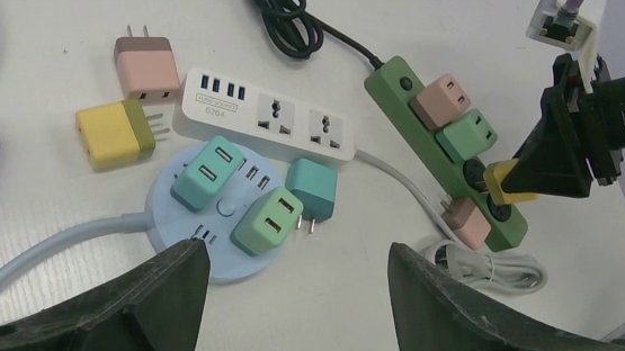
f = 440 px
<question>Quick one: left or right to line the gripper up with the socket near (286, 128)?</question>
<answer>left</answer>
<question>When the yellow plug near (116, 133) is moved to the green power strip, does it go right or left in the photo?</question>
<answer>right</answer>
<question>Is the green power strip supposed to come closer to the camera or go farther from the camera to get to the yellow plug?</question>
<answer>closer</answer>
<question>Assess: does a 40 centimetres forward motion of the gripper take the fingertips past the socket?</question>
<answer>yes</answer>
